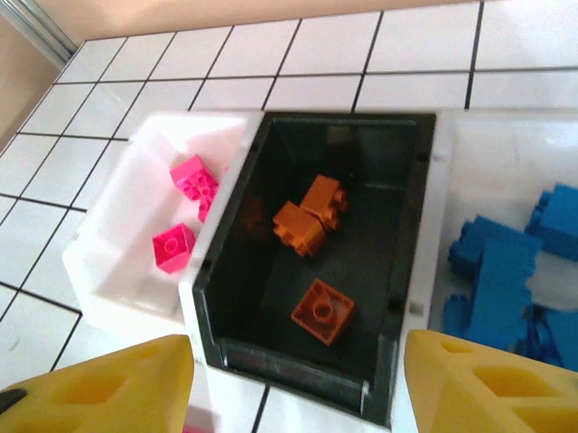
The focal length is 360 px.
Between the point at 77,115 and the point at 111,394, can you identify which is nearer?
the point at 111,394

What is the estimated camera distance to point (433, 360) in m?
0.07

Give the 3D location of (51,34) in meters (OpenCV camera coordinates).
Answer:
(-0.402, -0.315, 0.600)

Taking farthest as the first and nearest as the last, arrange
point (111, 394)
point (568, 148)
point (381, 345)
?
point (568, 148) > point (381, 345) > point (111, 394)

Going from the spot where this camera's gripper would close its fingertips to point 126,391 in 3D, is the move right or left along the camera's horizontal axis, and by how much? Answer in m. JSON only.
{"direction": "left", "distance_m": 0.031}

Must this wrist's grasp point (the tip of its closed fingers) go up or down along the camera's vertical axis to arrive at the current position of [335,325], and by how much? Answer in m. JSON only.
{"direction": "down", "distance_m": 0.035}

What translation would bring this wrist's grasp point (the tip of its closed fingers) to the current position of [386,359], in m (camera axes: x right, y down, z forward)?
(0.045, 0.033, 0.078)

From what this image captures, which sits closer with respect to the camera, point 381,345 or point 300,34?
point 381,345

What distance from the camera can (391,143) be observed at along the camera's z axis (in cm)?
24.0

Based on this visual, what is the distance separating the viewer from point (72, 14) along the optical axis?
0.56m

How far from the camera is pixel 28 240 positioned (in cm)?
40.5

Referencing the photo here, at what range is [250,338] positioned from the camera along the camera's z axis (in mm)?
263

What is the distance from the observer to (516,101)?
293mm

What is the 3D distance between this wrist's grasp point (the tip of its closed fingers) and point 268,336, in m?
0.18

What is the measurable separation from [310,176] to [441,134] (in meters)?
0.12

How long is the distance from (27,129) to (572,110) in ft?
2.16

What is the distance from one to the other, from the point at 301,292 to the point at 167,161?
17.5 cm

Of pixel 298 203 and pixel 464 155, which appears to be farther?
pixel 298 203

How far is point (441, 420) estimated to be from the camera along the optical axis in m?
0.07

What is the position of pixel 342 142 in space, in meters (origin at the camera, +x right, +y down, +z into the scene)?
(0.038, -0.056, 0.254)

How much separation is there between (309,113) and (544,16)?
0.26 meters

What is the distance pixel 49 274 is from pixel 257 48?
1.145ft

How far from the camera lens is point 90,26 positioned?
57.6cm

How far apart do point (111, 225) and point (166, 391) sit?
0.801 feet

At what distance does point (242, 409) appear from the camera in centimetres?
24.8

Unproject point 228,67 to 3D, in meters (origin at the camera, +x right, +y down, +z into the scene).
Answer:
(-0.074, -0.189, 0.438)

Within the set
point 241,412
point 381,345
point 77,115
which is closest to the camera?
point 381,345
